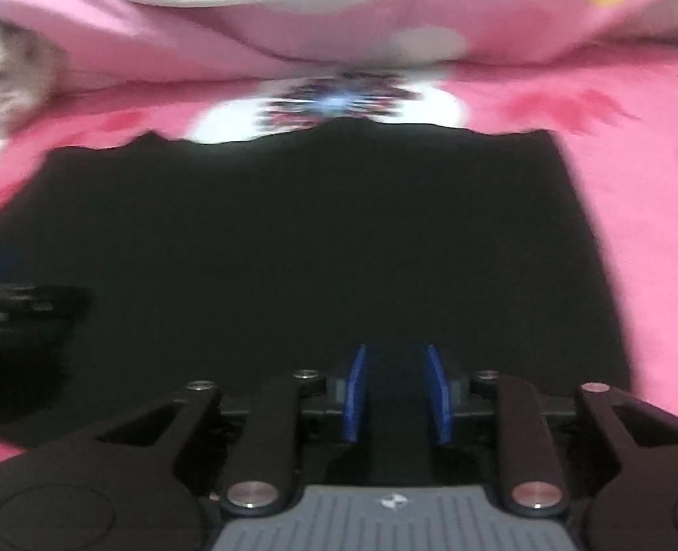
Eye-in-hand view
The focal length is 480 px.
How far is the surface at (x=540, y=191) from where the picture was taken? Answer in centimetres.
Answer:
27.8 centimetres
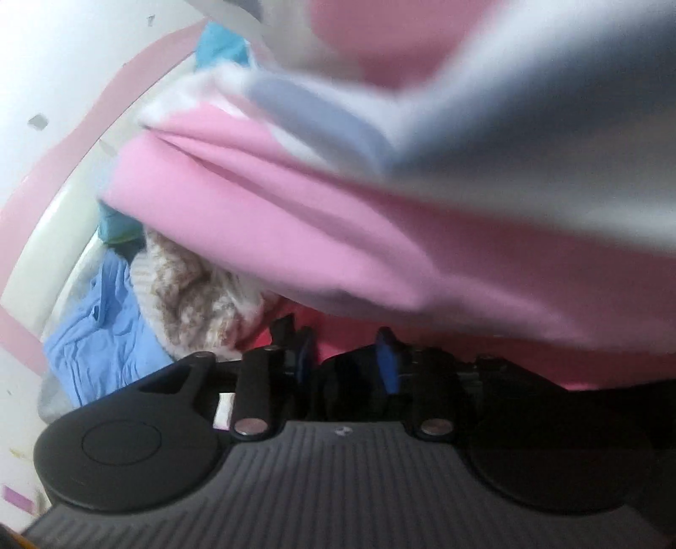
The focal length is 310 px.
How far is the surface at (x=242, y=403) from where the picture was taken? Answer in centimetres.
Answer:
6.4 centimetres
